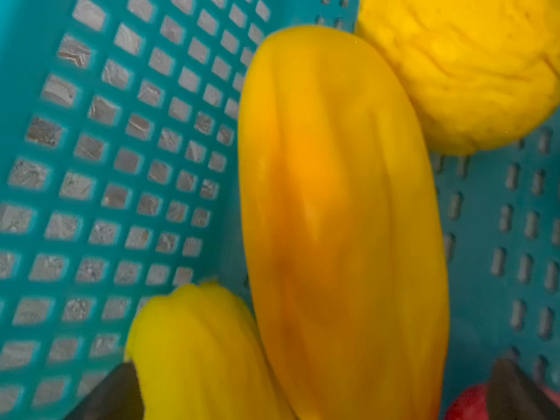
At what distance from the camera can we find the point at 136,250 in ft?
0.485

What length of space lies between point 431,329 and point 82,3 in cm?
12.3

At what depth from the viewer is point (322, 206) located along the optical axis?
100 millimetres

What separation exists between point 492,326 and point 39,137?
6.07 inches

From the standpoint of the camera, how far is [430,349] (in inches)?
4.52

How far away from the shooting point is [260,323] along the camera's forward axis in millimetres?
122

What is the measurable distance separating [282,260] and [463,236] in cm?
8.6

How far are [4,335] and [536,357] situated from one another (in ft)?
0.532

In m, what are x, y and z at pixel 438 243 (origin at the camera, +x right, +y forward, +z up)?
(0.043, 0.117, -0.008)

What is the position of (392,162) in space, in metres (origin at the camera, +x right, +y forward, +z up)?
(0.029, 0.108, 0.012)

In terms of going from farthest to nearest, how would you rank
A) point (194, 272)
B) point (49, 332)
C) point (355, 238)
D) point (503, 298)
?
1. point (194, 272)
2. point (503, 298)
3. point (49, 332)
4. point (355, 238)

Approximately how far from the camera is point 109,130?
0.418 ft

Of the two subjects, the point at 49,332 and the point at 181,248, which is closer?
the point at 49,332

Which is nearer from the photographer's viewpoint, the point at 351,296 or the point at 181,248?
the point at 351,296

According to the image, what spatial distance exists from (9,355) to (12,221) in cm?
3.3

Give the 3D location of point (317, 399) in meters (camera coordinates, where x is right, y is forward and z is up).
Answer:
(0.010, 0.112, -0.042)

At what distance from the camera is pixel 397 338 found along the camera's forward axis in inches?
4.34

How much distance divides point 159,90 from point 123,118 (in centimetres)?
1.7

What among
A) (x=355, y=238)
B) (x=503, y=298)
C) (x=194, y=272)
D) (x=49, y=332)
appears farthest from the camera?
(x=194, y=272)

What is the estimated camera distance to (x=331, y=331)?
0.105 m

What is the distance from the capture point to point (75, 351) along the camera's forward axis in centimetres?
14.0

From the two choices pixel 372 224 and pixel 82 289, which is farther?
pixel 82 289

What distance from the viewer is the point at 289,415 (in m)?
0.140
